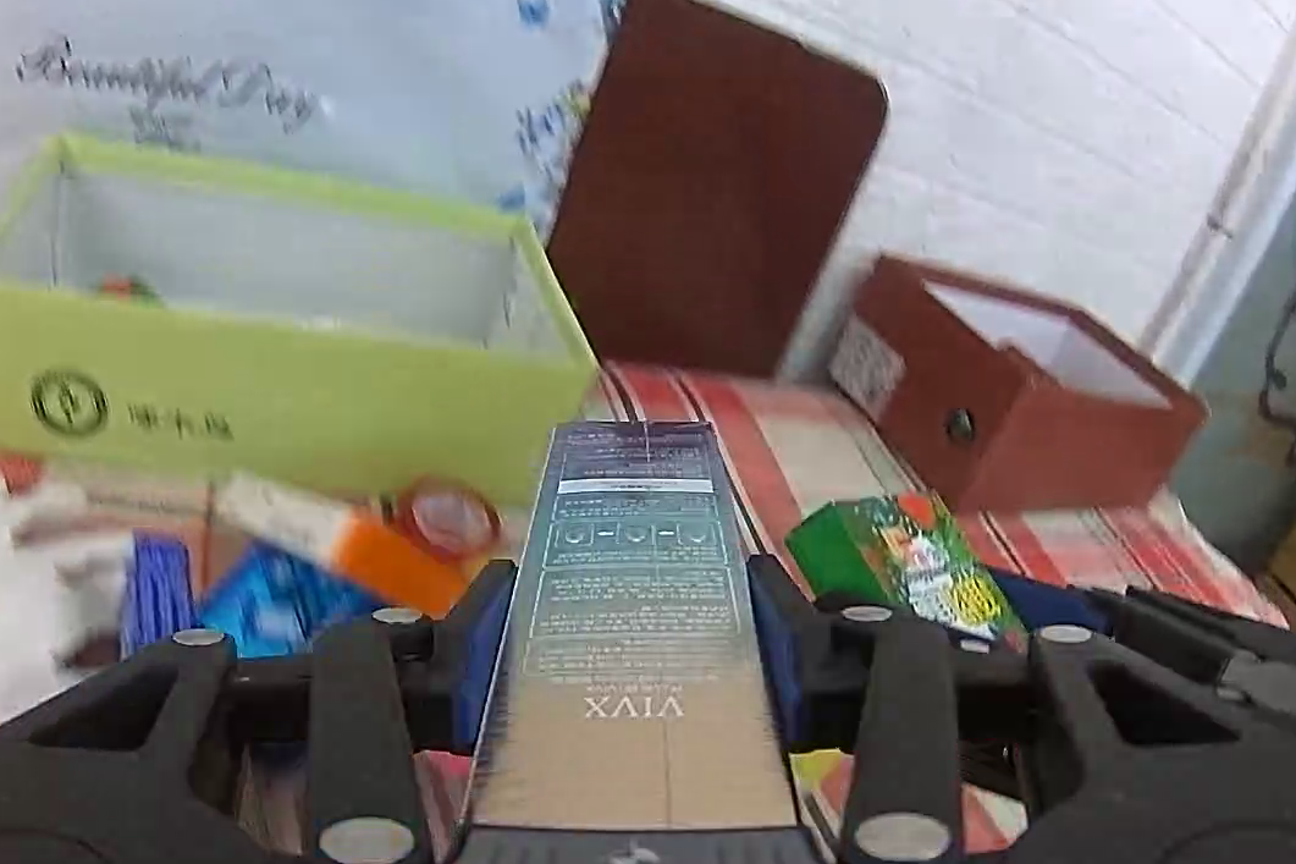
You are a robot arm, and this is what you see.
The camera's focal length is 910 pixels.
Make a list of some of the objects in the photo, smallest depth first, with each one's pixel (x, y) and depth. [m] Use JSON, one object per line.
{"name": "blue package", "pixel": [158, 600], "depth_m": 0.233}
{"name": "blue package", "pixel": [273, 601], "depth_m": 0.271}
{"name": "red round tape roll", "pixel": [452, 522], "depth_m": 0.394}
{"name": "dark red box", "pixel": [998, 396], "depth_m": 0.552}

